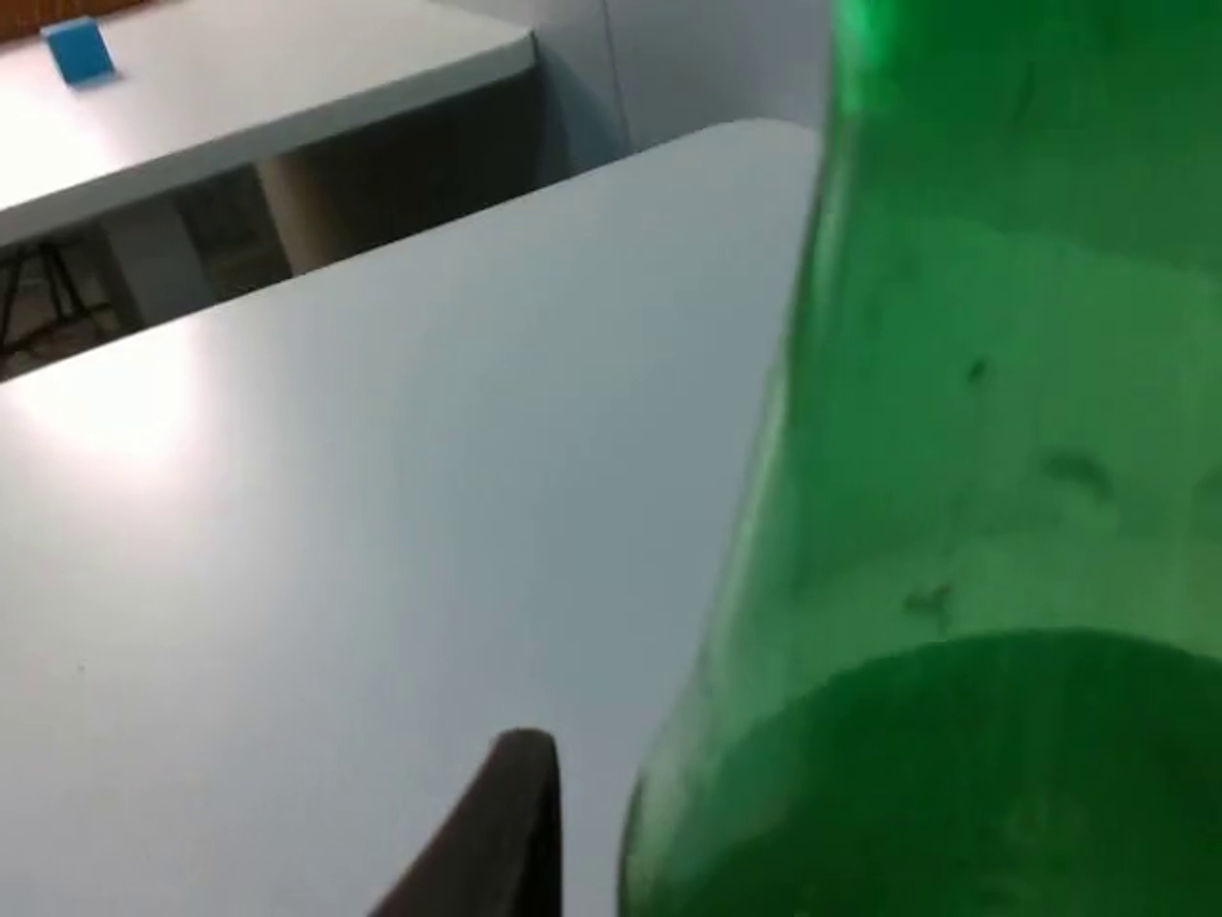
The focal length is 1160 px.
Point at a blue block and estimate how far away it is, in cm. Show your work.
Location: (79, 46)
Opposite edges: (56, 59), (104, 40)
Span in pixels = √((104 − 56)² + (59 − 40)²) = 52 px
Physical span ≈ 5.1 cm
Distance = focal length × physical span / span in pixels = 1160 × 5.1 / 52 = 113.8 cm
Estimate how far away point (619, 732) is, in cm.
32.2
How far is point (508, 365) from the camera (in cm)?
50.8
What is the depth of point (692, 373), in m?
0.476
